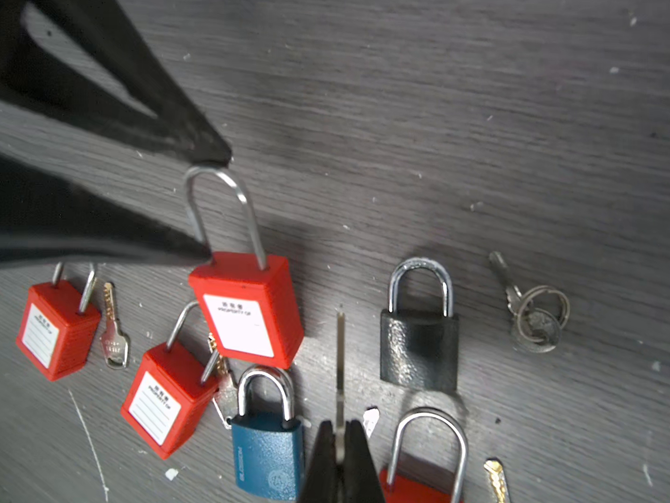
<question>To drag the red padlock seen at (59, 323) toward the centre of the photo, which way should it be pulled, left or right?</question>
<answer>Right.</answer>
<question>A rope from the camera is just long enough to reach the black padlock seen at (418, 354). Would it reach the key seen at (116, 343) too?</question>
<answer>No.</answer>
<question>Someone meant to say 'the right one' of the blue padlock seen at (267, 435) and the red padlock seen at (59, 323), as the camera sees them, but said 'the left one' by mistake. Which did they intend, the blue padlock seen at (267, 435) or the red padlock seen at (59, 323)?</question>
<answer>The blue padlock.</answer>
<question>If the blue padlock seen at (267, 435)'s image x-coordinate (increasing rightward) were mistakenly reported using the black padlock seen at (418, 354)'s, would the value be too small or too large?</question>
<answer>Too large.</answer>
<question>In a right-to-left scan of the image, is the key seen at (116, 343) met before or after the midpoint?</question>
<answer>After.</answer>
<question>In a nearest-first ordering of the black padlock seen at (418, 354) and the red padlock seen at (59, 323) by distance from the camera, would placing the red padlock seen at (59, 323) first be correct or wrong?</question>
<answer>Wrong.</answer>
